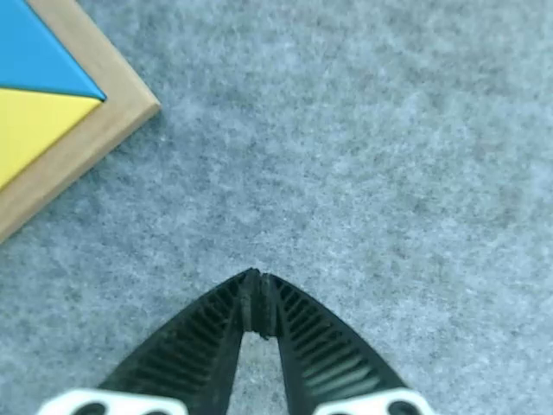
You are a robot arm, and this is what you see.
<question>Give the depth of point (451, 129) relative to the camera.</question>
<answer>Approx. 13.2 centimetres.</answer>
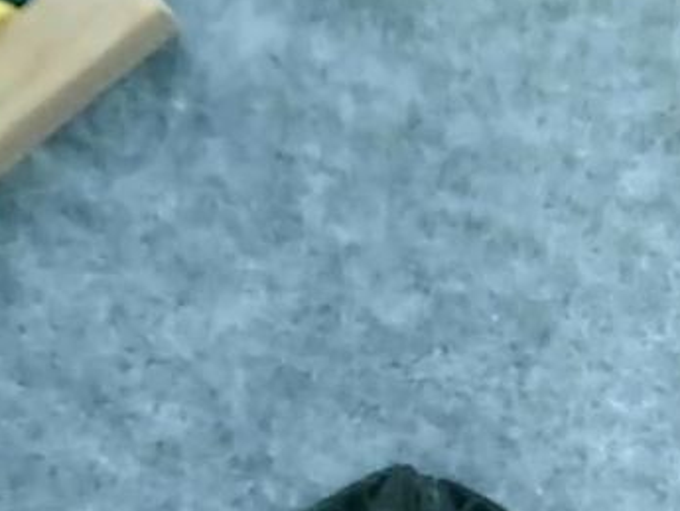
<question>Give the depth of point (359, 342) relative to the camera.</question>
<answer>Approx. 11.6 centimetres.</answer>
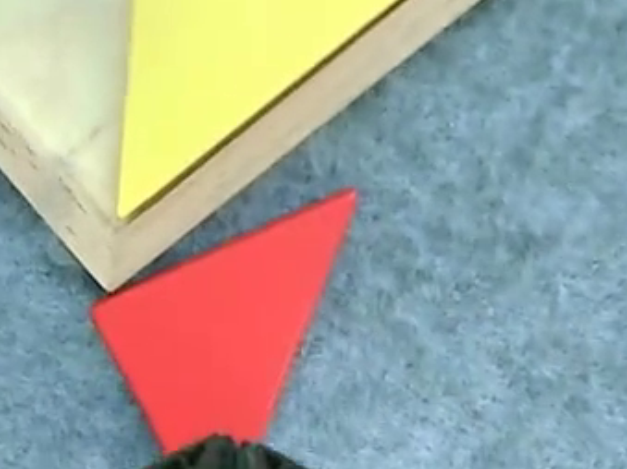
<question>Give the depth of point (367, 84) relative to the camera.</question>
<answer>Approx. 18.7 centimetres.</answer>
